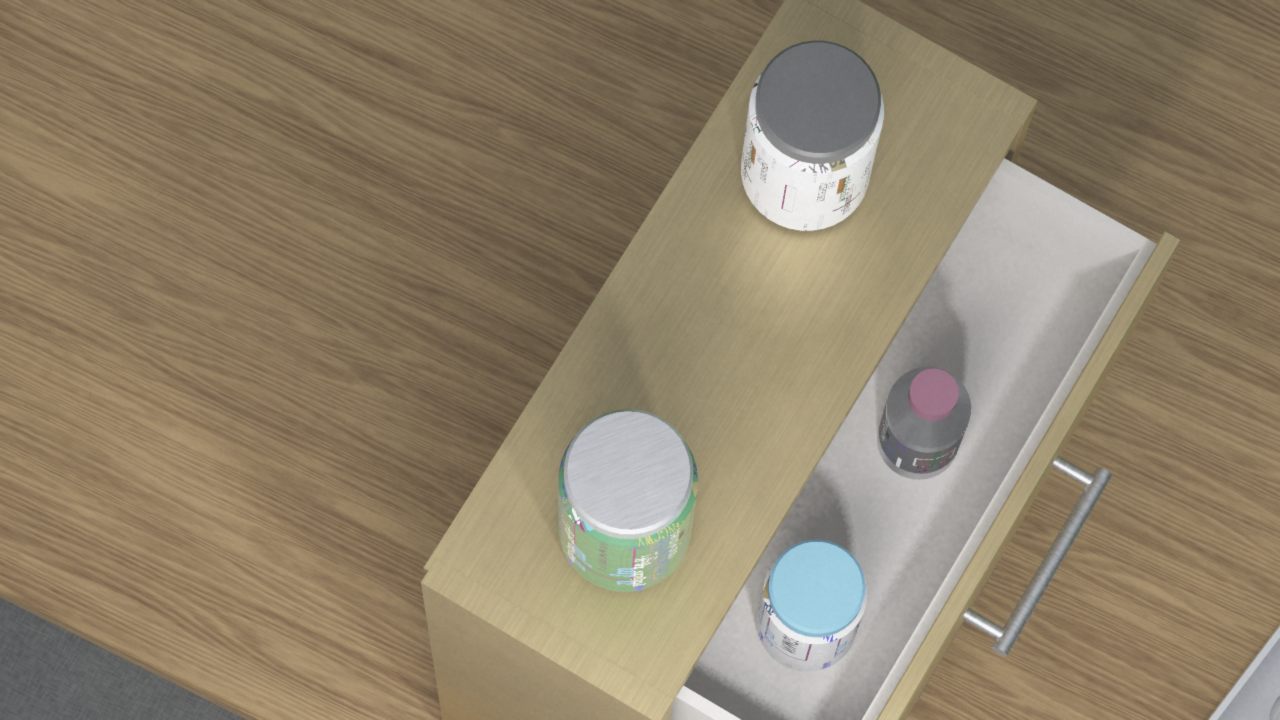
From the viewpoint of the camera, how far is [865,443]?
235.8cm

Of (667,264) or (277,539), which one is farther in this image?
(277,539)

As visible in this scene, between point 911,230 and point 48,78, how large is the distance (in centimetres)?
79.6

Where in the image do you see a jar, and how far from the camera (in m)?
(811, 135), 2.131 m

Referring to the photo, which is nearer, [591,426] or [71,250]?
[591,426]

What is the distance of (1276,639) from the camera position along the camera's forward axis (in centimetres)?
256.4

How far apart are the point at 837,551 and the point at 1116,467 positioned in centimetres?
50.4

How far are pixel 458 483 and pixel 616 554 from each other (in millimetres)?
585

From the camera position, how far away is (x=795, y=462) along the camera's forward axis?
86.87 inches

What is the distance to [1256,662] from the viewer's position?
100.76 inches

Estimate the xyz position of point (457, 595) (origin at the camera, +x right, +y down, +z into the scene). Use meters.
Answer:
(-0.108, 0.140, 2.178)

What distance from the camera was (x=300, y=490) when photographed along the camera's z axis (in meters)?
2.659

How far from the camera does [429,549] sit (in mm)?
2648

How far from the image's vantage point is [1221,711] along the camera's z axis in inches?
100.34

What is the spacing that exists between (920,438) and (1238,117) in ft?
1.977

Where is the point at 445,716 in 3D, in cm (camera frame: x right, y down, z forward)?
(-13.5, 24.7, 255.0)

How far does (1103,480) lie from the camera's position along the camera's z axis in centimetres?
228.6

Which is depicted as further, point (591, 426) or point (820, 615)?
point (820, 615)
